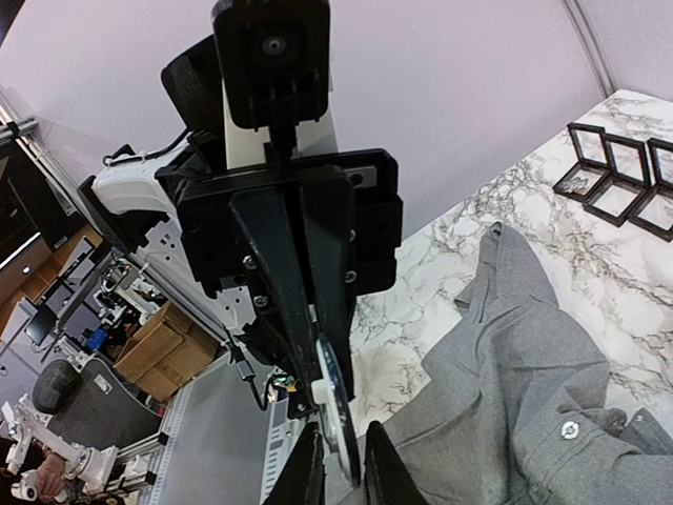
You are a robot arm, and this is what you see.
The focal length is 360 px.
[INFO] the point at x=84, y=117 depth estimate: 21.9 in
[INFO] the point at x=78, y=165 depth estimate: 23.7 in
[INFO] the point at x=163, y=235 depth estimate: 17.5 in
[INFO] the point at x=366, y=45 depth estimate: 20.4 in
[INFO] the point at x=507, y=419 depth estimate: 10.3 in
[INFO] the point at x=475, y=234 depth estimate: 20.9 in
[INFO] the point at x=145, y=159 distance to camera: 12.7 in
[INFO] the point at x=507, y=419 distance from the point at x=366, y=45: 21.7 in
